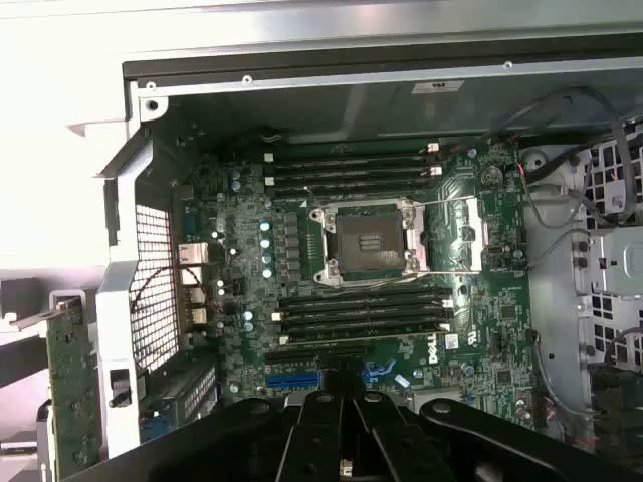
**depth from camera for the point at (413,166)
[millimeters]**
I'd say 352mm.

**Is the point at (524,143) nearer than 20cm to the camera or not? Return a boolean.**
false

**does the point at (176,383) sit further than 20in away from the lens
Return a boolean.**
false

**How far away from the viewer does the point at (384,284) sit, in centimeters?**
It's about 35.4cm away.

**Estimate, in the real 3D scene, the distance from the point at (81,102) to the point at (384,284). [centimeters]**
About 26.0cm.

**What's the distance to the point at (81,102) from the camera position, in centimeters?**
Approximately 20.2cm.

